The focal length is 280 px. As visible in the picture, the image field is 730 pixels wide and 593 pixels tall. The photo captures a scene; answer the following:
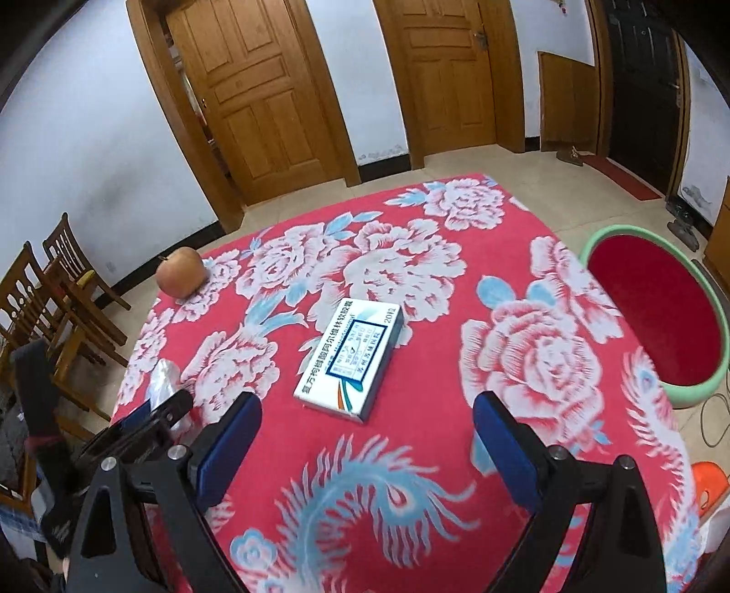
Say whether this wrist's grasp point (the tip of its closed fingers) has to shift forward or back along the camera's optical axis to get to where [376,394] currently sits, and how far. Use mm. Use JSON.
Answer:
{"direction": "forward", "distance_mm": 56}

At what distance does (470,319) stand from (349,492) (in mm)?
151

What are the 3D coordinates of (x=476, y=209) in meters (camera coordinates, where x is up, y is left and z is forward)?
(0.130, -0.133, 0.301)

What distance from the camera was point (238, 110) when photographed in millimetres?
1345

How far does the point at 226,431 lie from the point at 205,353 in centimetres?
20.5

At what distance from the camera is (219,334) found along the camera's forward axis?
0.865 feet

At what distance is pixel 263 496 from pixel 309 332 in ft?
0.453

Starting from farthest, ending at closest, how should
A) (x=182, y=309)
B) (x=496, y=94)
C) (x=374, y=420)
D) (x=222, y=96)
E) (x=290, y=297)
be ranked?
(x=496, y=94), (x=222, y=96), (x=182, y=309), (x=290, y=297), (x=374, y=420)

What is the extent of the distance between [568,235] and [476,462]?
51.05 inches

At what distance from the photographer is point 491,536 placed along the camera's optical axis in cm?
10.9

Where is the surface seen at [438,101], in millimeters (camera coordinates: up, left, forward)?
(1533, -515, 1506)

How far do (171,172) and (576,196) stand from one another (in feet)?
8.055

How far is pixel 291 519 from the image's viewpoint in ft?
0.455

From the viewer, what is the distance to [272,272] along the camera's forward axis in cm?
30.9

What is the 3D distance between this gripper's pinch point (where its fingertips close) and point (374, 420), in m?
0.054

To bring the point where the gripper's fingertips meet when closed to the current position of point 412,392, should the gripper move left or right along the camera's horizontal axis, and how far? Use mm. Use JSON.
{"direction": "right", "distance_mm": 30}

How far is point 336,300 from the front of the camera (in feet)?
0.830

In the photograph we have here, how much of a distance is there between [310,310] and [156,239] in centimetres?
205.0

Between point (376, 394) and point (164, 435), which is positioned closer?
point (164, 435)

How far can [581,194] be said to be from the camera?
3.899ft

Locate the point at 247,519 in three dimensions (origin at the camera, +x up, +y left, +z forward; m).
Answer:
(-0.137, 0.081, 0.141)

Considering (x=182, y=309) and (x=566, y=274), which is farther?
(x=182, y=309)

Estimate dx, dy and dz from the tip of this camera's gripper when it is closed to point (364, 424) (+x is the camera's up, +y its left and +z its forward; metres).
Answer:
(-0.034, 0.002, 0.044)

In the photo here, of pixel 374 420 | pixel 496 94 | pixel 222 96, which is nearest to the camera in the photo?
pixel 374 420

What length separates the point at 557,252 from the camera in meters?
0.228

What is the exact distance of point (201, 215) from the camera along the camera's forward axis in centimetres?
157.1

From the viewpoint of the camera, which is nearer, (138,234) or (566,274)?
(566,274)
